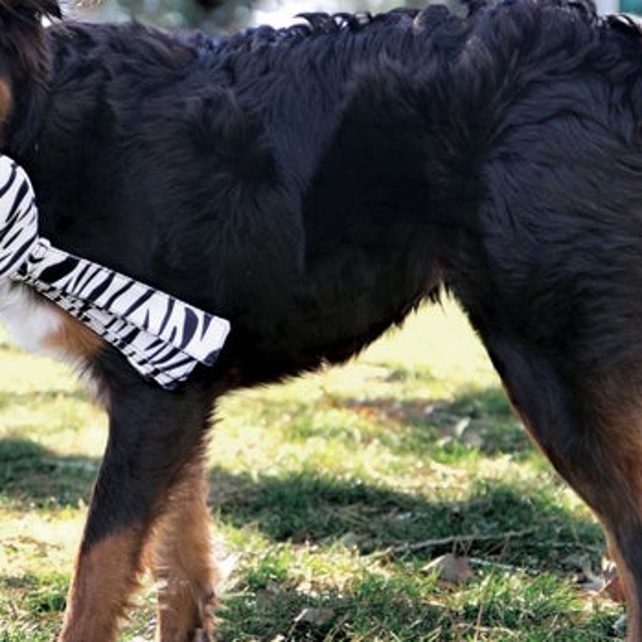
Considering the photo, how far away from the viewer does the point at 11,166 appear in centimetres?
382

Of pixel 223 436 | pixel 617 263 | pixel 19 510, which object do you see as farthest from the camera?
pixel 223 436

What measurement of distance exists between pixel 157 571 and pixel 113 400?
519 mm

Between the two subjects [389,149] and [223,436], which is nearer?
[389,149]

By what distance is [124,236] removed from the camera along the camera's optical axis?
13.0ft

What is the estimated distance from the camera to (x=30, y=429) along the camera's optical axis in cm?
654

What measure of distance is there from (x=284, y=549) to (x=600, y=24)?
1.98 meters

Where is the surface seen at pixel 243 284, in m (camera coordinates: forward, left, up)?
(4.02, 0.20, 0.10)

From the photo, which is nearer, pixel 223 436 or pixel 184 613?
pixel 184 613

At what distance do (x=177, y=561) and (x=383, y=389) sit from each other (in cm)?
341

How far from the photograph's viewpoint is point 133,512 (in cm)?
387

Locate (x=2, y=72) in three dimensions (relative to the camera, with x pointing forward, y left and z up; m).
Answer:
(4.01, 0.84, 0.66)

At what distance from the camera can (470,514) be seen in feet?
17.6

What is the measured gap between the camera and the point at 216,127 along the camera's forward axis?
4.03 meters

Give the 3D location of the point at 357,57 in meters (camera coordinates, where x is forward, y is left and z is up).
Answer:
(4.03, -0.10, 0.69)

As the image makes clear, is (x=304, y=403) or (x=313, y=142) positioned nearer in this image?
(x=313, y=142)

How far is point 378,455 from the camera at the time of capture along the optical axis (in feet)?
20.1

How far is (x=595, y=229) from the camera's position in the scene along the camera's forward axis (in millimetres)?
3804

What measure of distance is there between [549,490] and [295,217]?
6.74ft

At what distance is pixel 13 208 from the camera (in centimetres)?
379

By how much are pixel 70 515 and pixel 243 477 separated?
74cm

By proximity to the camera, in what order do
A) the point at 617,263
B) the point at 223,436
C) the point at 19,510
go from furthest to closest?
the point at 223,436 → the point at 19,510 → the point at 617,263

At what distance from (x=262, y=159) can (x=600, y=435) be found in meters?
1.11
